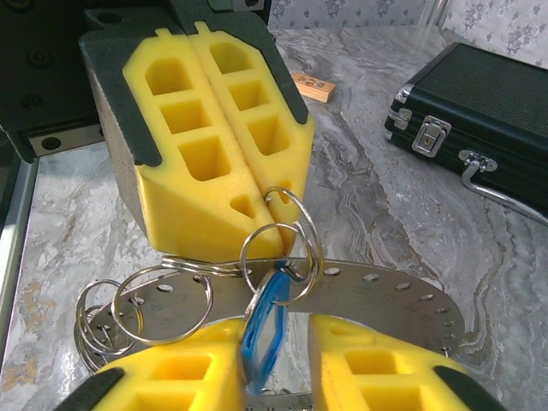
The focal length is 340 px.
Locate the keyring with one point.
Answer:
(318, 248)

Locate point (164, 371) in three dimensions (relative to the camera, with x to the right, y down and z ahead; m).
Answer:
(-0.023, 0.035, 0.069)

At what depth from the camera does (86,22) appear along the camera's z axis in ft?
0.286

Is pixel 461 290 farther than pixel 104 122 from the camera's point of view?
Yes

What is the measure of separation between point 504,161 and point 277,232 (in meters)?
0.319

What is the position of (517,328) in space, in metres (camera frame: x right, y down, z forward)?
(0.177, 0.089, 0.242)

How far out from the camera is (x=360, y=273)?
0.096 metres

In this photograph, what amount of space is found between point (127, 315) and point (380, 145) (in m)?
0.340

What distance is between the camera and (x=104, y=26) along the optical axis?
0.083m

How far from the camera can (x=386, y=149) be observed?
0.379 metres

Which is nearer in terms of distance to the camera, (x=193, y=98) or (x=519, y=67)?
(x=193, y=98)

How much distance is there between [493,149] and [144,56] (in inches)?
13.07

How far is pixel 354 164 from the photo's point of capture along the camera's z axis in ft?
1.162

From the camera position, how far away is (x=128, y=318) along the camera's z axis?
10.7 cm

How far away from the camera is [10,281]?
0.769 ft

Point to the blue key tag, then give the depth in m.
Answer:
[264, 330], 0.083 m

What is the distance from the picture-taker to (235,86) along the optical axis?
0.292ft

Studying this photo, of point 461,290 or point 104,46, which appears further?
point 461,290

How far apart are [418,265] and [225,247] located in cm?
23.1

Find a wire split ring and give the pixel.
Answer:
(294, 227)
